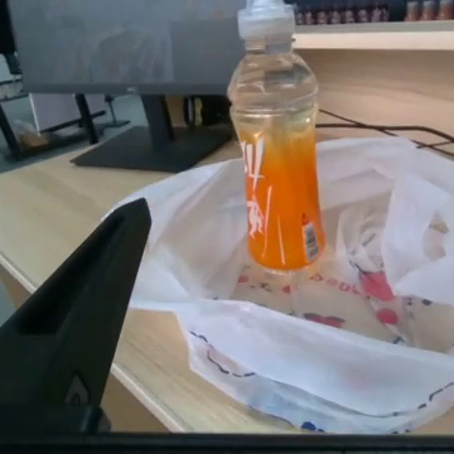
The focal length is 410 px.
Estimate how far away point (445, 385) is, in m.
0.223
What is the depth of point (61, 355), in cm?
7.1
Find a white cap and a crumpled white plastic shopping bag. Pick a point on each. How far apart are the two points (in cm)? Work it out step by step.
White cap: pixel (266, 22), depth: about 27.6 cm
Crumpled white plastic shopping bag: pixel (423, 366), depth: about 22.9 cm
Gap in the image plane: about 23.5 cm
Depth gap = 27.6 - 22.9 = 4.7 cm
Total distance = sqrt(gap in the image plane^2 + depth gap^2) = sqrt(23.5^2 + 4.7^2) = 24.0 cm
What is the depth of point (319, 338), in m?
0.252
